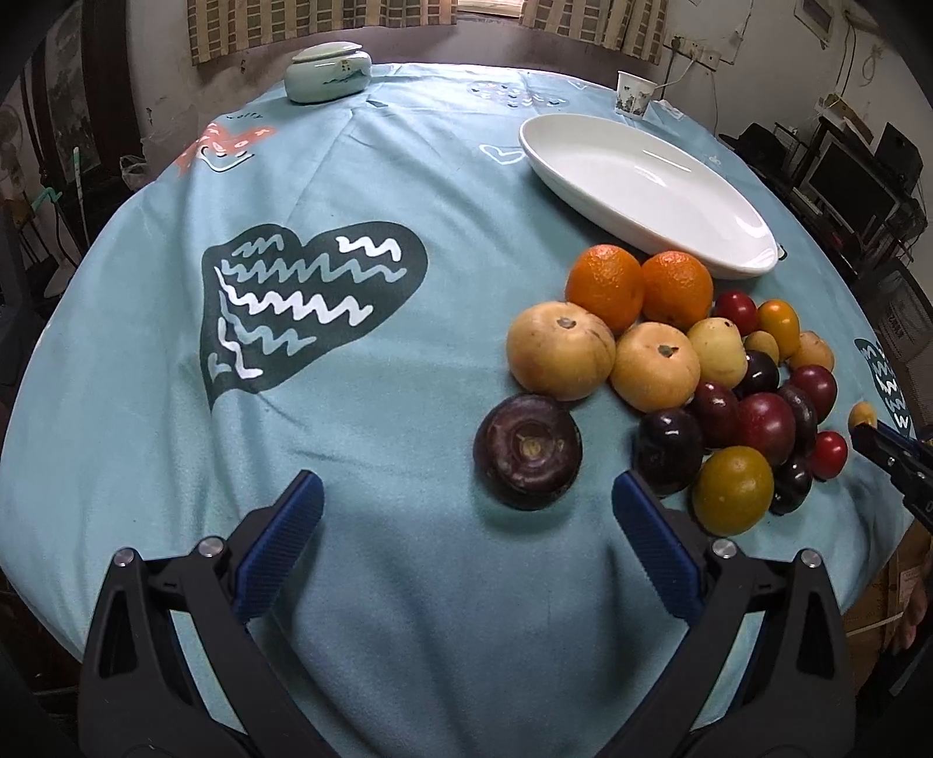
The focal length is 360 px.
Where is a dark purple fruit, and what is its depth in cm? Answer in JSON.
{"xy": [526, 446], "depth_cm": 12.3}
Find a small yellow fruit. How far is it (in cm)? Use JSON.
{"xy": [759, 340], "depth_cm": 16.6}
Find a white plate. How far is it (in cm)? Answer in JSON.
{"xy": [636, 185], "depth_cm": 27.6}
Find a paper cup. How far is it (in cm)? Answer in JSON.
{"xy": [633, 93], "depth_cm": 42.0}
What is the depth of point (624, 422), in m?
0.15
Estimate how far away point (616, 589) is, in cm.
10.5
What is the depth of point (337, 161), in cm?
26.0
